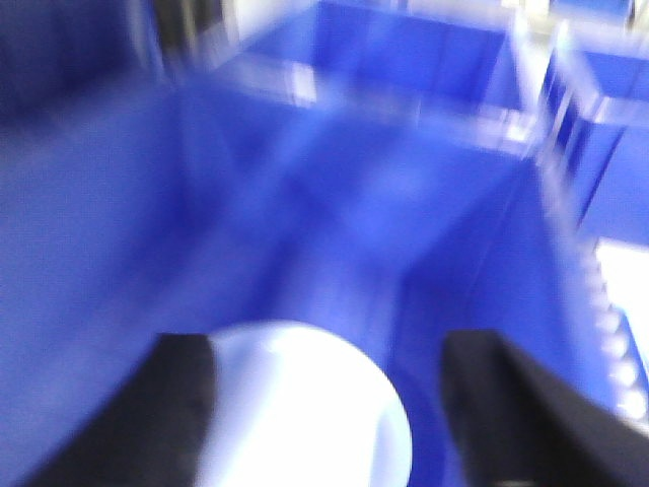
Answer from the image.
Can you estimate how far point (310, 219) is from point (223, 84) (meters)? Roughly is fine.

Close to 0.15m.

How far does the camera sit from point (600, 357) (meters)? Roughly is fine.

It's roughly 0.24m from the lens.

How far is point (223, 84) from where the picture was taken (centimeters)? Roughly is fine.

Its depth is about 47cm.

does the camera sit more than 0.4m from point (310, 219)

yes

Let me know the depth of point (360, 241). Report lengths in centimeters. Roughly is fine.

It's roughly 50cm from the lens.

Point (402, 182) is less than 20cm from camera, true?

no

